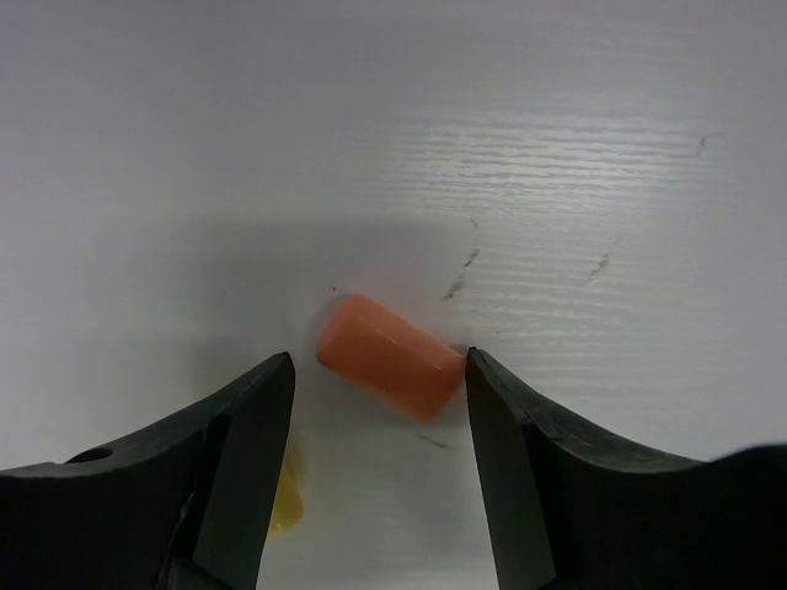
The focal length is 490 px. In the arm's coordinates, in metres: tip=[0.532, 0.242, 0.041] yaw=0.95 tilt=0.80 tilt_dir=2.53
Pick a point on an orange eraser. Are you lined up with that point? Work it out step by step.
Orange eraser: at (389, 357)
Spot straight below the gripper: (378, 361)
Error right in the picture ≈ 0.004 m
Error up in the picture ≈ 0.003 m
Picture right, in the arm's axes = (cos(yaw), sin(yaw)) = (cos(0.95), sin(0.95)) = (0.582, 0.813)
Picture up, in the arm's axes = (-sin(yaw), cos(yaw)) = (-0.813, 0.582)
Move = error right · picture right + error up · picture up = 0.004 · (0.582, 0.813) + 0.003 · (-0.813, 0.582) = (0.000, 0.005) m
New position = tip + move = (0.532, 0.242) + (0.000, 0.005) = (0.532, 0.247) m
Length of the move = √(0.000² + 0.005²) = 0.005 m
Lined up (within 0.02 m)? 0.005 < 0.02, so yes
